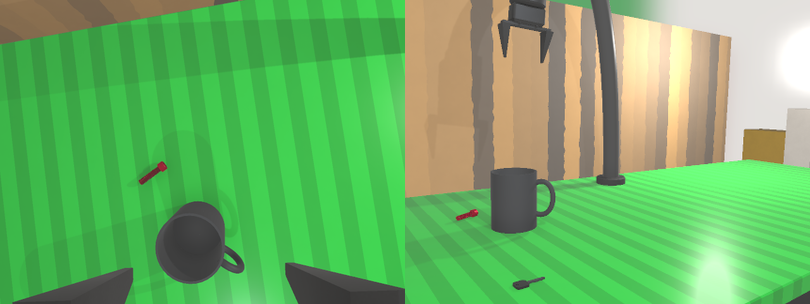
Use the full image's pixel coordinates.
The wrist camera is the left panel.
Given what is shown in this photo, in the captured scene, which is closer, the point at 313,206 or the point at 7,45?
the point at 313,206

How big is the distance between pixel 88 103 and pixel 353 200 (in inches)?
17.96

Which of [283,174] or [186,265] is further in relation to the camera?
[283,174]

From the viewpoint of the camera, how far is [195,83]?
1.541 ft

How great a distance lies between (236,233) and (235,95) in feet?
0.73

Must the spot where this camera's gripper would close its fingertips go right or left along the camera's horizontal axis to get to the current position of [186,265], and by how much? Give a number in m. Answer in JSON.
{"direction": "left", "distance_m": 0.026}

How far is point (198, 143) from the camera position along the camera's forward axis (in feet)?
1.53

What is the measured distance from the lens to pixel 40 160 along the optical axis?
19.16 inches

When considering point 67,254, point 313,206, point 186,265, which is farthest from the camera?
point 67,254

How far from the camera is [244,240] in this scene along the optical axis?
1.492 ft

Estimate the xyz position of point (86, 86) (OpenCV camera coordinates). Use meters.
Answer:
(-0.195, -0.111, 0.485)

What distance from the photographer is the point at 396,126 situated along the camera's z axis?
442mm

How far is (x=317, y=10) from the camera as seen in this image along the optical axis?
1.502 feet

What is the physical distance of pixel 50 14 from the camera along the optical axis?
26.50 inches

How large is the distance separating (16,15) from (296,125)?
66.8 centimetres

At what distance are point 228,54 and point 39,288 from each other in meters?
0.50

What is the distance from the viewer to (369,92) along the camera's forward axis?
44.7 cm

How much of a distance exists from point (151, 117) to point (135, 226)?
18.1 cm

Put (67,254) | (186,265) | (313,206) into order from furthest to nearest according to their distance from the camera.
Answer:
(67,254) > (313,206) > (186,265)

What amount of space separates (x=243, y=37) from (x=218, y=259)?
0.34 meters

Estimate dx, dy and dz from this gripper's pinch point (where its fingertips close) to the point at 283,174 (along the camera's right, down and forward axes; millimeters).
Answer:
(124, -21, 315)

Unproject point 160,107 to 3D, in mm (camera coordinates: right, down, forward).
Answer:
(-69, -74, 473)

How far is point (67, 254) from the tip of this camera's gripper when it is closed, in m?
0.42

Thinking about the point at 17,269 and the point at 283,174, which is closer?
the point at 283,174

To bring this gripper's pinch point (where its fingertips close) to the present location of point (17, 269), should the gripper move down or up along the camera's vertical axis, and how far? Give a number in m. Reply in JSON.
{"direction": "down", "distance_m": 0.142}

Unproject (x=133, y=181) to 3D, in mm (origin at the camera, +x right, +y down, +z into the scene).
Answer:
(-113, 50, 472)

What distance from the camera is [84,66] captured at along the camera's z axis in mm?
486
